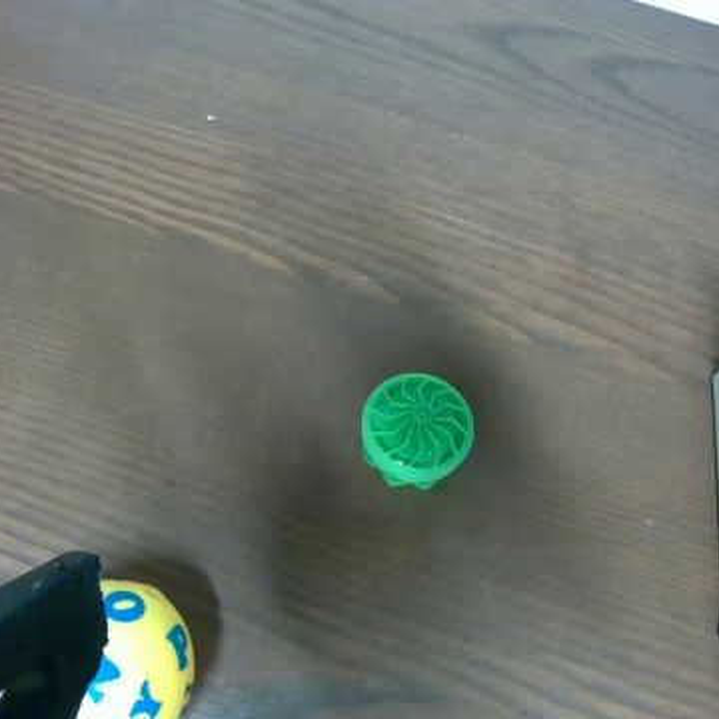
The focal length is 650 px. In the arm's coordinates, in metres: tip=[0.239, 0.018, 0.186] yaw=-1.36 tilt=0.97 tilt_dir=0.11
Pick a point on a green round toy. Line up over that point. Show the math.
Green round toy: at (416, 428)
Spot straight below the gripper: (328, 671)
Offset right in the image ≈ 0.031 m
Offset up in the image ≈ 0.099 m
Image right, in the arm's axes = (cos(yaw), sin(yaw)) = (cos(-1.36), sin(-1.36)) = (0.209, -0.978)
Image up, in the arm's axes = (-sin(yaw), cos(yaw)) = (0.978, 0.209)
Move = offset right × image right + offset up × image up = 0.031 × (0.209, -0.978) + 0.099 × (0.978, 0.209) = (0.103, -0.010) m
Goal = tip + move = (0.239, 0.018) + (0.103, -0.010) = (0.342, 0.008) m
Length of the move = √(0.103² + (-0.010)²) = 0.103 m
Lined up before moving (within 0.02 m)? 0.103 ≥ 0.02, so no
